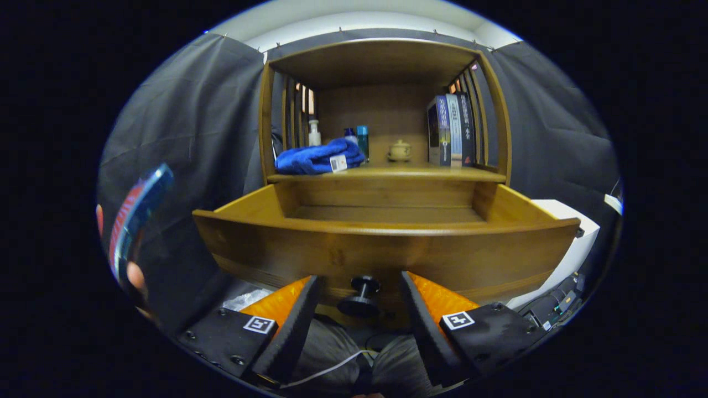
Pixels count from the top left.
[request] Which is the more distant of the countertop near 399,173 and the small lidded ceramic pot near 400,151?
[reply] the small lidded ceramic pot
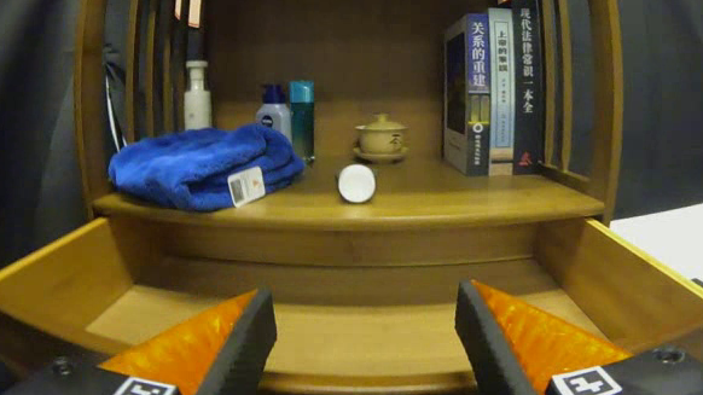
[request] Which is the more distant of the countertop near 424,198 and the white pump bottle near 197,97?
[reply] the white pump bottle
